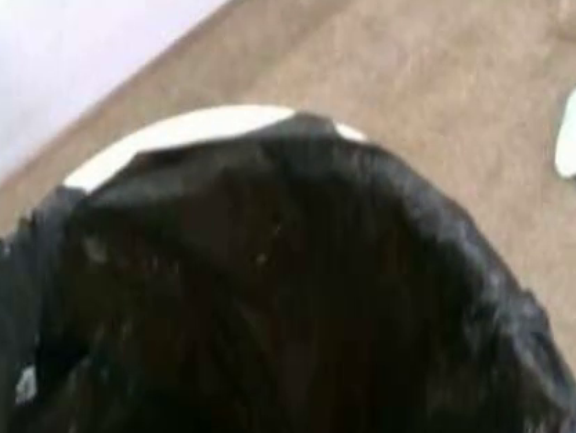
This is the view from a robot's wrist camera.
From the camera's viewpoint, is pixel (532, 238) closer in than pixel (482, 78)?
A: Yes
B: No
A
From the camera's viewpoint, is pixel (540, 14) closer in than pixel (562, 139)?
A: Yes
B: No
B
From the camera's viewpoint, is pixel (69, 20) closer in than pixel (281, 6)?
A: No
B: Yes
B
